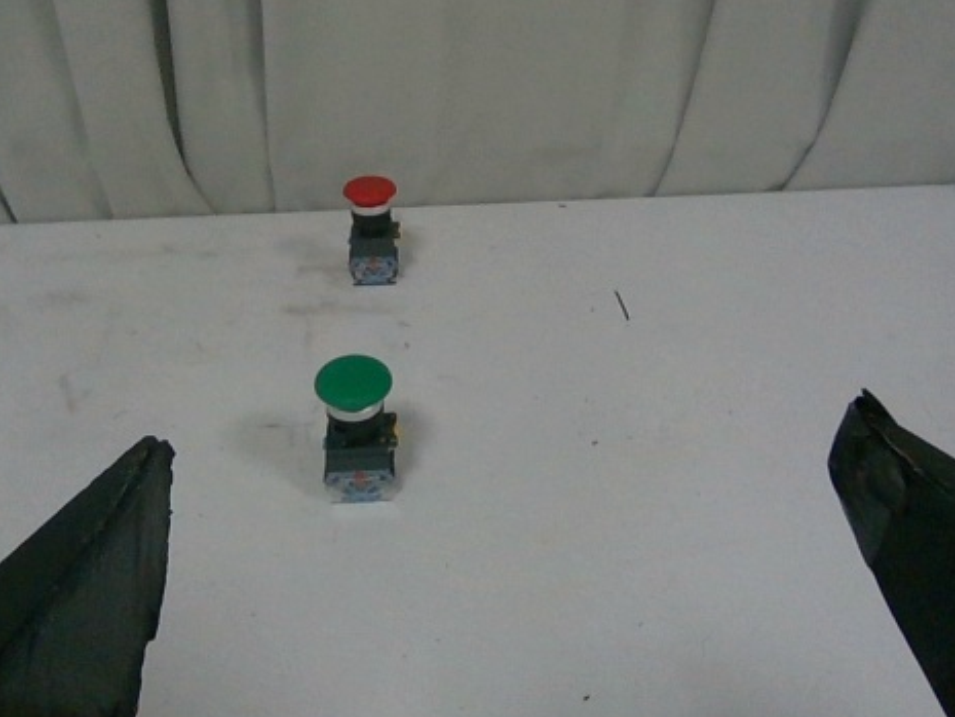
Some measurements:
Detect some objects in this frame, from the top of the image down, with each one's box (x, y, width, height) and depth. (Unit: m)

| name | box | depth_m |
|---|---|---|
| red push button | [343, 175, 53, 35] | 0.581 |
| green push button | [314, 355, 78, 58] | 0.403 |

